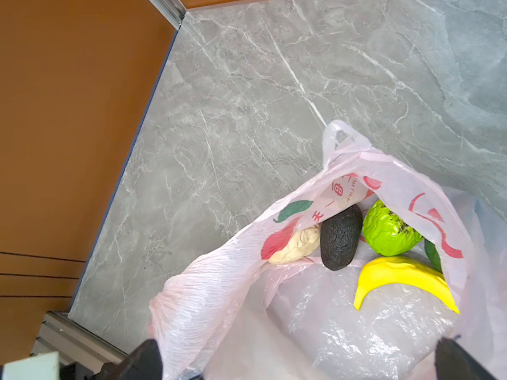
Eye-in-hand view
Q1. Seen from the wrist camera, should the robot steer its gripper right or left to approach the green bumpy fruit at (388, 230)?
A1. right

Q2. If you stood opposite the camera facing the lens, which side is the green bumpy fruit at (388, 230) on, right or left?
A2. left

